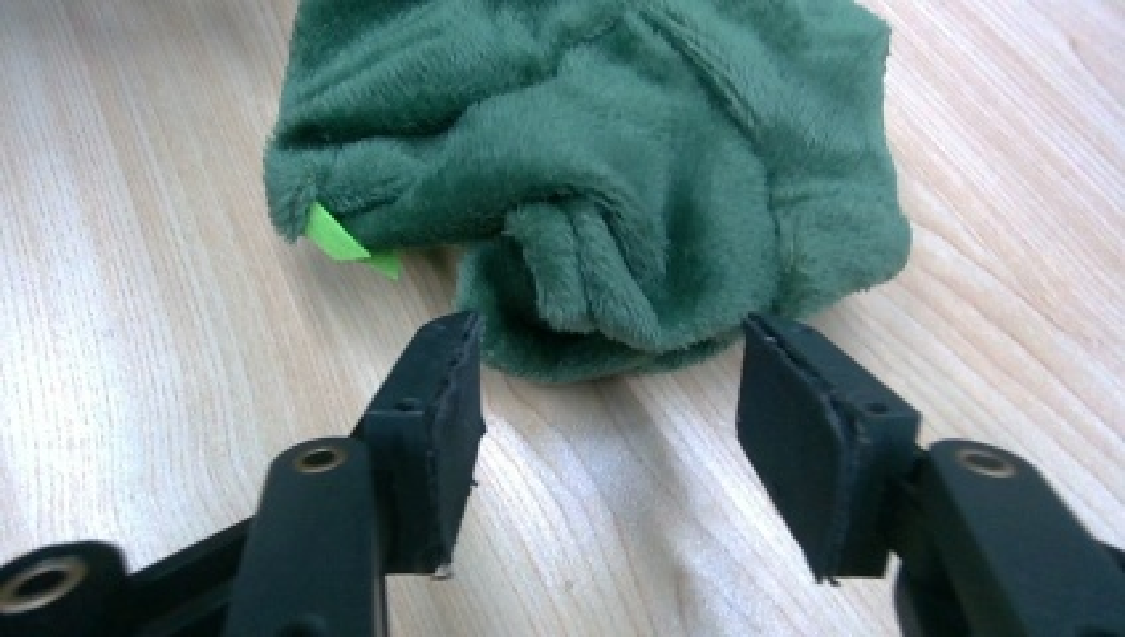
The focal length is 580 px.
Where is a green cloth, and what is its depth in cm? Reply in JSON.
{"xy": [635, 144], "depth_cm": 11.5}
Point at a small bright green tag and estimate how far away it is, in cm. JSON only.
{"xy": [325, 232], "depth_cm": 12.9}
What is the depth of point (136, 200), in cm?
16.8
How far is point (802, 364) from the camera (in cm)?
8.3
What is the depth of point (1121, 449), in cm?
15.0
